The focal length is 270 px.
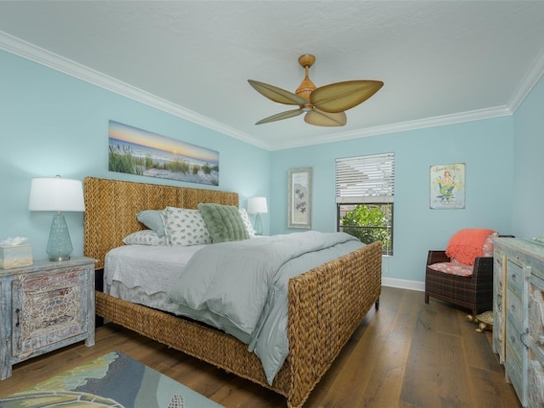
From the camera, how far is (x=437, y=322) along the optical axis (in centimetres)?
278

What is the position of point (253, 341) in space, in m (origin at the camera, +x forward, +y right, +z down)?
(1.51, -0.11, 0.78)

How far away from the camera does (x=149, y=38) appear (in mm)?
2114

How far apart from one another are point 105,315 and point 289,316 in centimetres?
200

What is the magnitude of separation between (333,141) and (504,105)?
2248mm

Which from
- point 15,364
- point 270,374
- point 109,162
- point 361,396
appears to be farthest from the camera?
point 109,162

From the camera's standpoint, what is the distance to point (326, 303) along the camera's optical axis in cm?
167

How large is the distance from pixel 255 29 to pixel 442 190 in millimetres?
3308

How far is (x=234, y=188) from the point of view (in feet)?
14.7

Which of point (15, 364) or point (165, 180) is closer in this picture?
point (15, 364)

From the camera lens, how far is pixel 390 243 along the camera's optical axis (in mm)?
4225

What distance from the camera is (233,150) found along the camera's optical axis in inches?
176

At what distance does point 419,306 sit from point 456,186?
173 centimetres

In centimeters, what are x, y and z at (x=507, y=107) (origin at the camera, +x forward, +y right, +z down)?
(337, 295, -121)

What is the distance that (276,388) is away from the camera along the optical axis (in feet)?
4.82

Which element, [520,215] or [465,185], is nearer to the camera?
[520,215]

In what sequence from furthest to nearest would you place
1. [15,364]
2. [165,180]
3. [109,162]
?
[165,180] → [109,162] → [15,364]

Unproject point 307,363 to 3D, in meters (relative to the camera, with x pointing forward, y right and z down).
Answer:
(1.47, 0.20, 0.88)

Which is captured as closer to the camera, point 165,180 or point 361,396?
point 361,396

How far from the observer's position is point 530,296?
4.56ft

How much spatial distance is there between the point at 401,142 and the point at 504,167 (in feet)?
4.19

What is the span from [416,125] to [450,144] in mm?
527

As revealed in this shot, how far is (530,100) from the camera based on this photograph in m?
2.79
